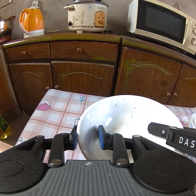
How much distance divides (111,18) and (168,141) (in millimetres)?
1031

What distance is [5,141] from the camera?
0.656m

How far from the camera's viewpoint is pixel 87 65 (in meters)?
0.604

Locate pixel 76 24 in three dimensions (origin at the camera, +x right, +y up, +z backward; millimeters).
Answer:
(-125, 464, -586)

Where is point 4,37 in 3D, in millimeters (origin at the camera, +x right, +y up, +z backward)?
(-760, 526, -582)

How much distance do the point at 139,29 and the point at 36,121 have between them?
0.667 meters

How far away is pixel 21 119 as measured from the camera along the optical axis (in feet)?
2.878

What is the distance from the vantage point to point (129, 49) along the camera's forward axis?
0.519 m

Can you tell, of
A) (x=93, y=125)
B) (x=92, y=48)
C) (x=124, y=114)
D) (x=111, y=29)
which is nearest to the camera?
(x=93, y=125)

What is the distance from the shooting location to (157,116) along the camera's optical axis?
16.7 cm

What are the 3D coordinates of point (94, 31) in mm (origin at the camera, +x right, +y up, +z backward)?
(-15, 422, -619)

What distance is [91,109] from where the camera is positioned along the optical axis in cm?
16.7

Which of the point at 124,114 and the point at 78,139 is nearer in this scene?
the point at 78,139

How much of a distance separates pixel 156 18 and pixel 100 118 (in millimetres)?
649

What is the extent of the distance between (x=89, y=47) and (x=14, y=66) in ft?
1.810

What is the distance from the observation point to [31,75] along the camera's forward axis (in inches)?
25.58

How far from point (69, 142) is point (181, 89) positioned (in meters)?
0.779

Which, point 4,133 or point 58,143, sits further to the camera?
point 4,133

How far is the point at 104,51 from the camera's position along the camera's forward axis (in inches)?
21.52

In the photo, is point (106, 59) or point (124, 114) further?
point (106, 59)

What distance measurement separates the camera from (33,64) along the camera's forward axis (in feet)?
1.990

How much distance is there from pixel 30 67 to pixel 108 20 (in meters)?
0.752

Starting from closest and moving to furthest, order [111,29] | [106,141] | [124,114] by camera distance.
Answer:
1. [106,141]
2. [124,114]
3. [111,29]
